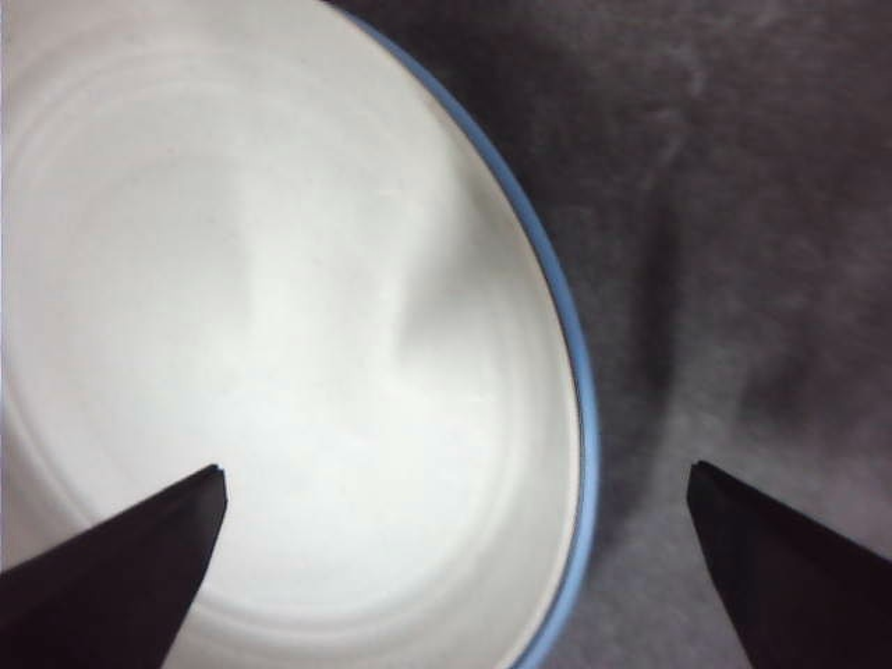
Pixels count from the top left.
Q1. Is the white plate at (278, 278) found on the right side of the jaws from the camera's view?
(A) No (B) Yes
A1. (A) No

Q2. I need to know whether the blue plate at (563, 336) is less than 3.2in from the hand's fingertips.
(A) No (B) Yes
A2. (B) Yes

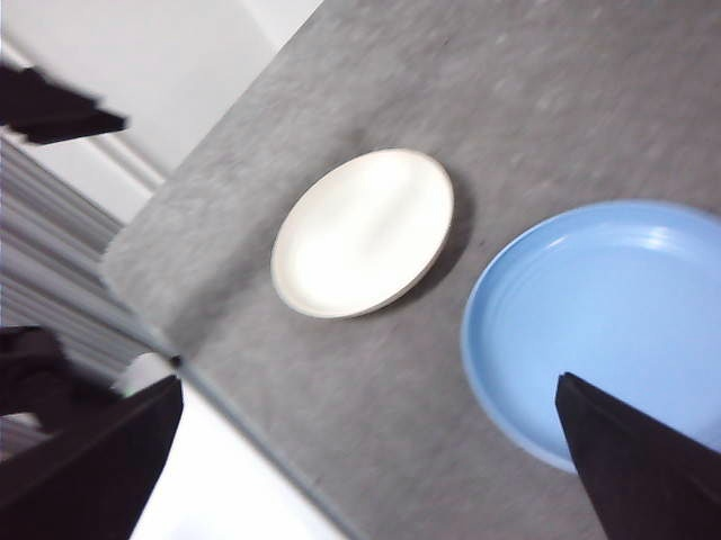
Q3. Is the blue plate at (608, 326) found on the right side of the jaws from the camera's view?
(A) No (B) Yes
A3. (B) Yes

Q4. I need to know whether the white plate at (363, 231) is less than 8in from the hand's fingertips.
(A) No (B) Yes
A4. (A) No

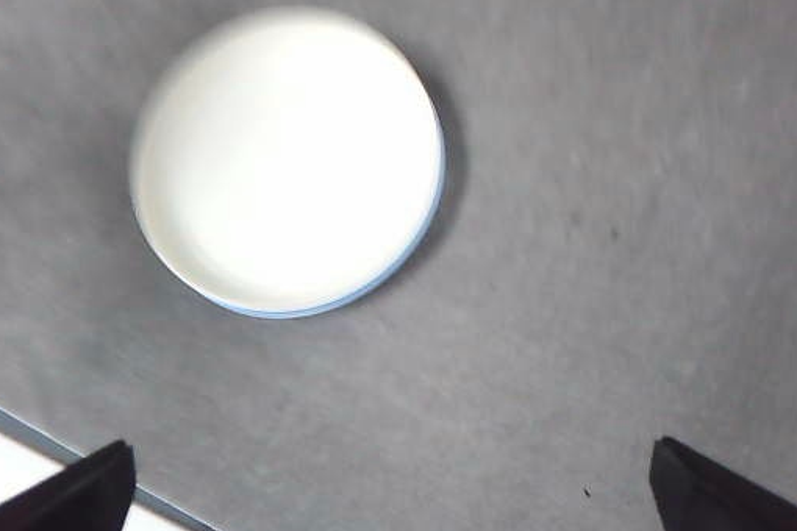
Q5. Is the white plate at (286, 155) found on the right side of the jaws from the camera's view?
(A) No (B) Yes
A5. (A) No

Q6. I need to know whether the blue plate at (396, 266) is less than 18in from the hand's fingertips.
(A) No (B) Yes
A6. (B) Yes

